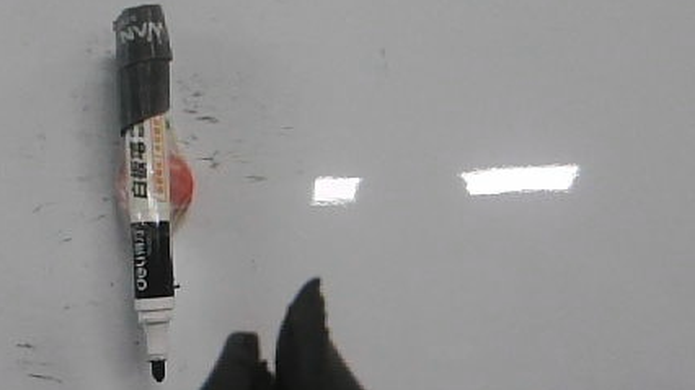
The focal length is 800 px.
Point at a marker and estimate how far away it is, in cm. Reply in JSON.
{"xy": [144, 53], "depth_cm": 29.4}
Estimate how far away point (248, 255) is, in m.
0.318
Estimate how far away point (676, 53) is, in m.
0.332
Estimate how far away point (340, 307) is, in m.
0.317
